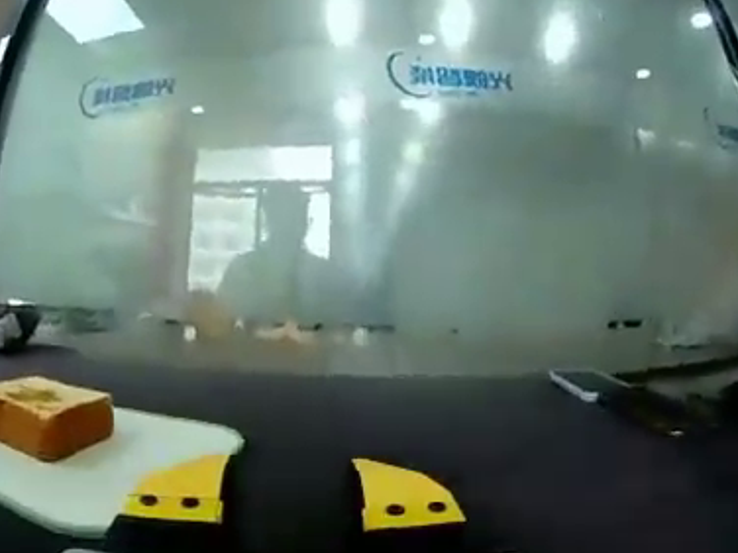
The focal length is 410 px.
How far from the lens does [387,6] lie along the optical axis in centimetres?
70.6

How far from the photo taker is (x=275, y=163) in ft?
2.27

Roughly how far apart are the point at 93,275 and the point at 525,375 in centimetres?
79.0

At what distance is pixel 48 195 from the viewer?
0.68 meters

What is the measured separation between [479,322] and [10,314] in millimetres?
765

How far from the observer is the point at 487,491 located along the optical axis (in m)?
0.22

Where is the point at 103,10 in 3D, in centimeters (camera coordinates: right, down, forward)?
(-61.2, -65.5, 69.8)

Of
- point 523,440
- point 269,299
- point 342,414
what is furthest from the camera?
point 269,299

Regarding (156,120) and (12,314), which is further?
(156,120)

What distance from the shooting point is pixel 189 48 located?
27.49 inches

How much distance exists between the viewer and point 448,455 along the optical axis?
282mm

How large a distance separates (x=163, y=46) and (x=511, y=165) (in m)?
0.74

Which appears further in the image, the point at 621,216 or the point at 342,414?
the point at 621,216

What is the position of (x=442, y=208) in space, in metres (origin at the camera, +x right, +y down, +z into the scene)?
(0.127, -0.113, 0.692)

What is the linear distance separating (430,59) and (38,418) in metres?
0.79

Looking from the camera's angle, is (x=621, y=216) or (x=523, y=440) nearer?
(x=523, y=440)

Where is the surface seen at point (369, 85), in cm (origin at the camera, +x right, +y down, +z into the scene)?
(1.3, -34.5, 69.8)

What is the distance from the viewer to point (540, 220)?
69.2 centimetres

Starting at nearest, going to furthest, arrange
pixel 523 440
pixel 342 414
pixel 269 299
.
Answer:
pixel 523 440 → pixel 342 414 → pixel 269 299

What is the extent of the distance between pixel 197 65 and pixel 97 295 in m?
0.51

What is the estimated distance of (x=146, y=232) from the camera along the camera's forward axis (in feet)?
2.25

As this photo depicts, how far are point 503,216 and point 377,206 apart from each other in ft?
0.72

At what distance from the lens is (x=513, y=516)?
18.4 centimetres
